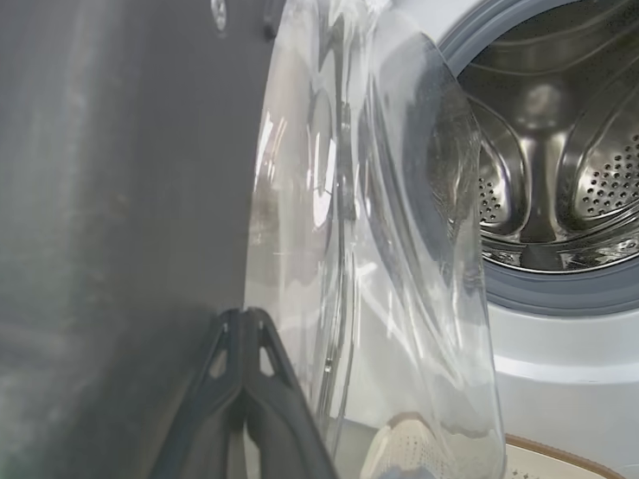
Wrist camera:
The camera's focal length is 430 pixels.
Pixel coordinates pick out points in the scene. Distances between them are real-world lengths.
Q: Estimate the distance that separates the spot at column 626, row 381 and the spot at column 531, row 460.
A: ~139 mm
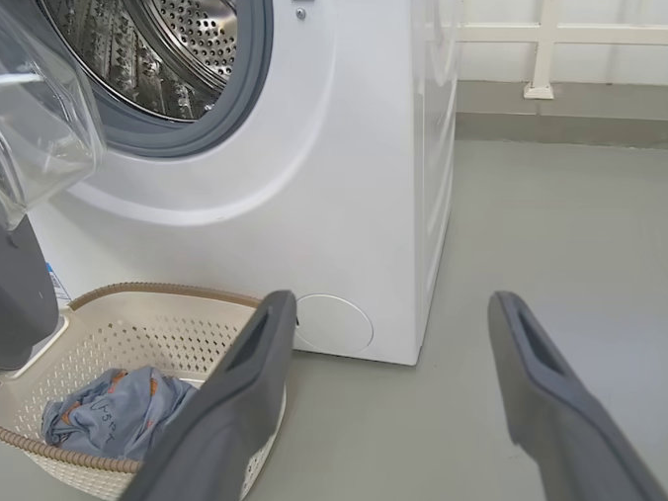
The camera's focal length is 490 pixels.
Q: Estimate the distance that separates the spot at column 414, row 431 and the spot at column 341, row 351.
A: ~128 mm
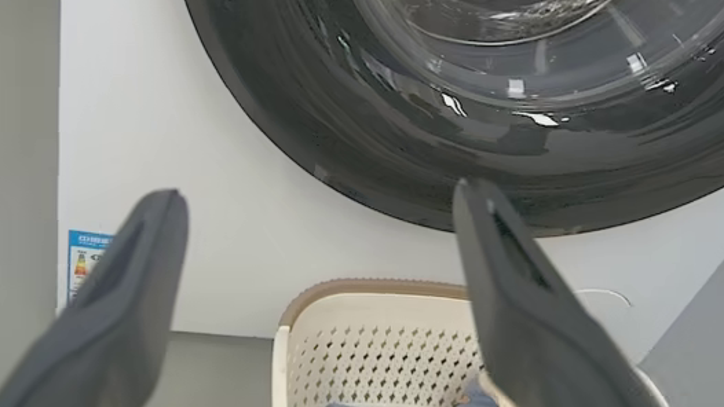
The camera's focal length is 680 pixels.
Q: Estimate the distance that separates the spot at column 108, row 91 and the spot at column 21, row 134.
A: ~386 mm
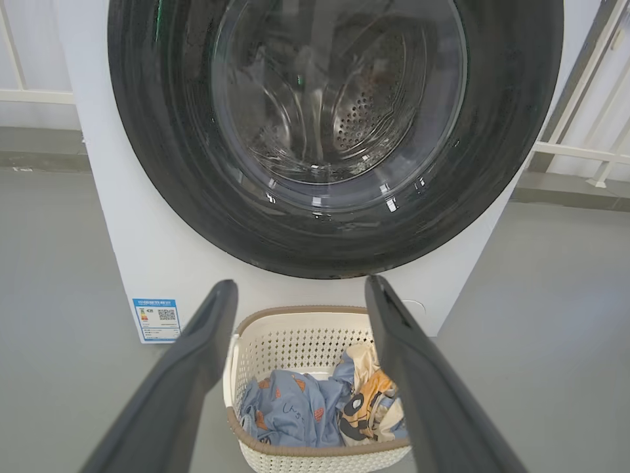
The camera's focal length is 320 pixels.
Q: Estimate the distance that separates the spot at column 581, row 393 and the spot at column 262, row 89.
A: ~773 mm
